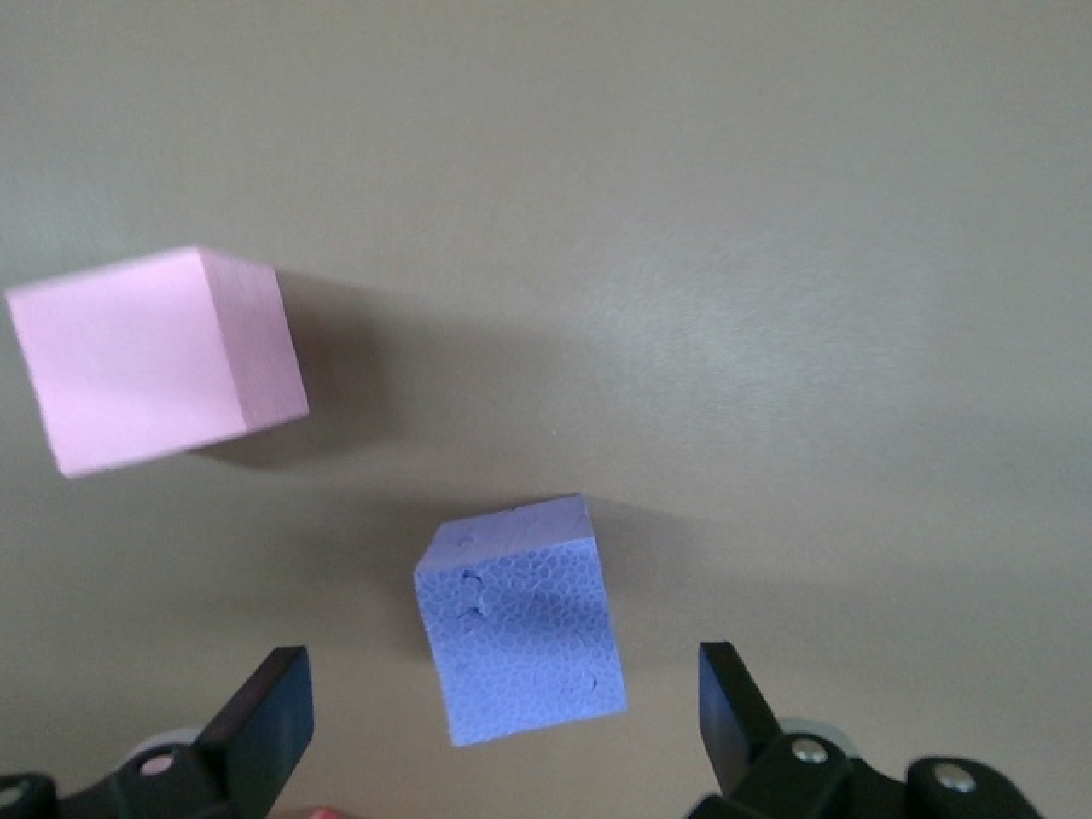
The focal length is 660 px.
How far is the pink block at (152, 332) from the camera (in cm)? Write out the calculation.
Physical size ~ 6.0 cm
Edges: (135, 260), (181, 451)
Apparent size = sqrt((181 - 135)**2 + (451 - 260)**2) = 196 px
Depth = focal length * physical size / apparent size = 660 * 6.0 / 196 = 20.2 cm
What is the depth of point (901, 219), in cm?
25.8
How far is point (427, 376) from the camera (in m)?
0.26
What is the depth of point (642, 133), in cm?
25.5
